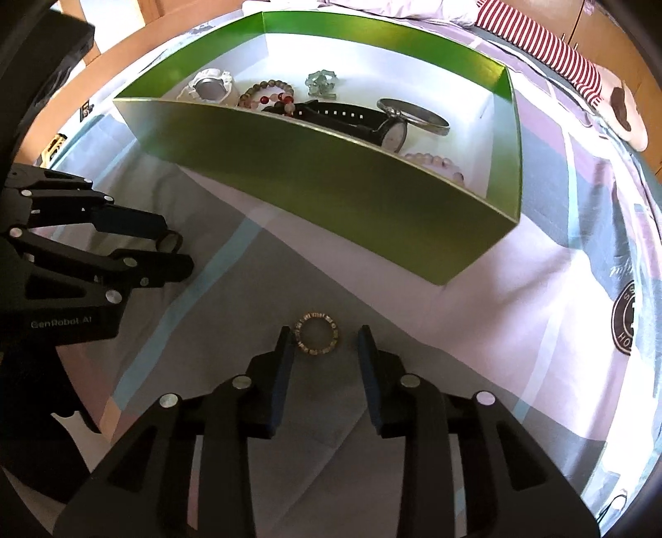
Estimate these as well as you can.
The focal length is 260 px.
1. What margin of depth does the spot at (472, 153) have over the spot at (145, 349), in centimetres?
4.9
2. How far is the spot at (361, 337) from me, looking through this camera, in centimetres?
11.2
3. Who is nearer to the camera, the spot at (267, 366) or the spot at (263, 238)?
spot at (267, 366)
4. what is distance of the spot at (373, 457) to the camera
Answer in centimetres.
10.2
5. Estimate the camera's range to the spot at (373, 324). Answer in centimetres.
12.7
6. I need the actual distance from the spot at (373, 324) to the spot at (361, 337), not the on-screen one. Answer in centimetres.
1.7
